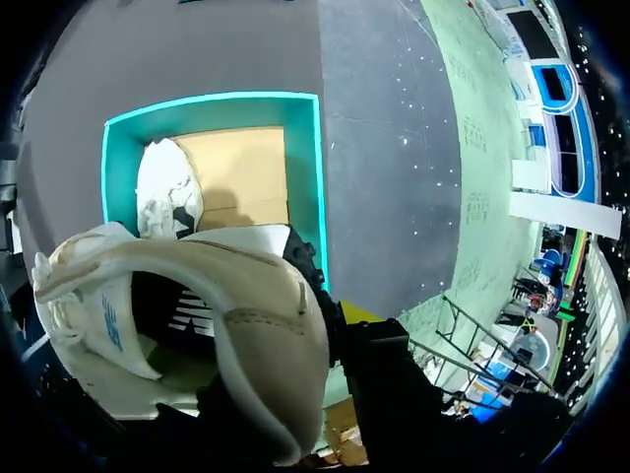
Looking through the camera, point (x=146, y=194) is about 22.2 cm away.
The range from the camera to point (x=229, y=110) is 24.4 cm.
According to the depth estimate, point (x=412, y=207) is 150.5 cm from the camera.
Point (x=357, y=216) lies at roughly 132.3 cm from the camera.
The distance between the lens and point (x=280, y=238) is 12.6 cm.
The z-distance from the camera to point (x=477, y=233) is 220.5 cm.
